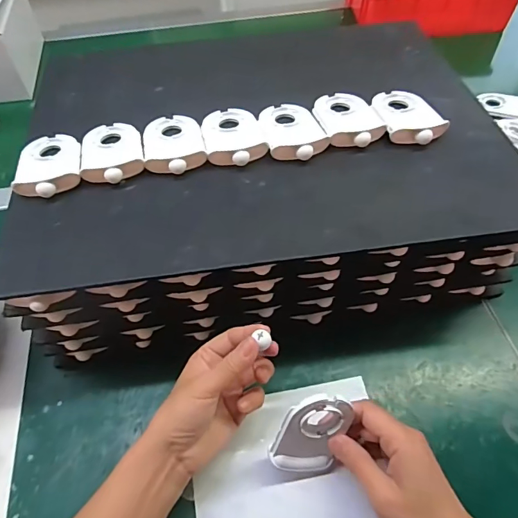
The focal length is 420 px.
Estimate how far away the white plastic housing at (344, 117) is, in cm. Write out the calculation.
Endpoints: (316, 120), (381, 120)
Actual size ≈ 6.7 cm
Size in the image = 381 - 316 = 65 px
Depth = focal length × actual size / size in the image = 420 × 6.7 / 65 = 43.3 cm
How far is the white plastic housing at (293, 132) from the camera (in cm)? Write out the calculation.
Endpoints: (262, 133), (325, 133)
Actual size ≈ 6.3 cm
Size in the image = 325 - 262 = 63 px
Depth = focal length × actual size / size in the image = 420 × 6.3 / 63 = 42.0 cm
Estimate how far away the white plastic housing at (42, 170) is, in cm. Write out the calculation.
Endpoints: (13, 181), (80, 180)
Actual size ≈ 6.5 cm
Size in the image = √((80 - 13)² + (181 - 180)²) = 67 px
Depth = focal length × actual size / size in the image = 420 × 6.5 / 67 = 40.7 cm
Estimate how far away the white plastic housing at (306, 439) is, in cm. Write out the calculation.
Endpoints: (328, 395), (291, 472)
Actual size ≈ 7.0 cm
Size in the image = √((328 - 291)² + (472 - 395)²) = 85 px
Depth = focal length × actual size / size in the image = 420 × 7.0 / 85 = 34.6 cm
